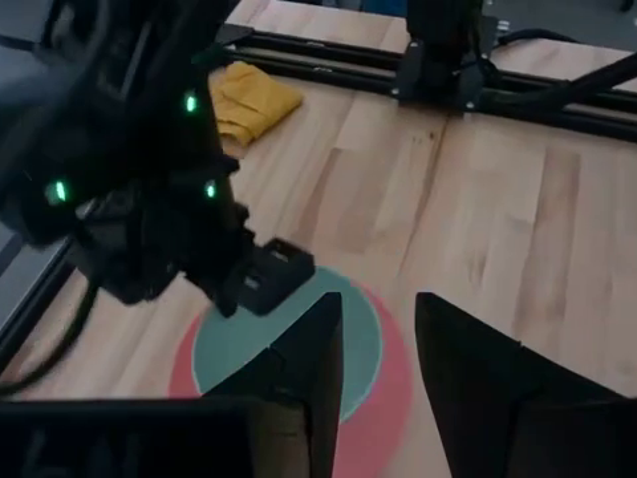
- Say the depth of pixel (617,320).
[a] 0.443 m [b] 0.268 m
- a
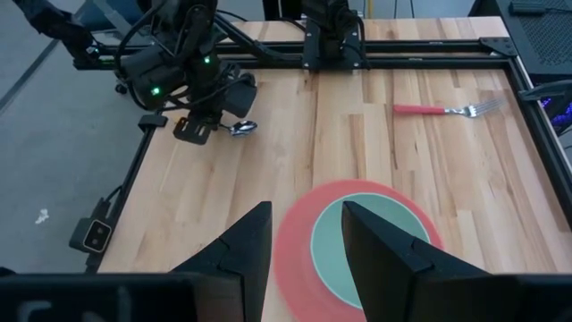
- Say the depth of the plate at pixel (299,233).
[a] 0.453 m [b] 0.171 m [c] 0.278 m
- a
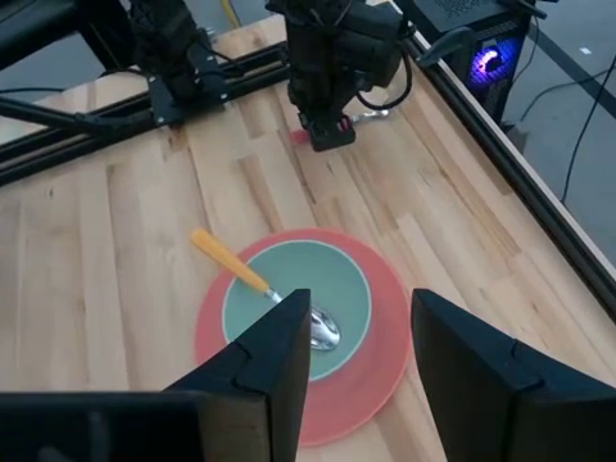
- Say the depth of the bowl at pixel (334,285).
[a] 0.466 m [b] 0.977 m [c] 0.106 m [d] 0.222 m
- a
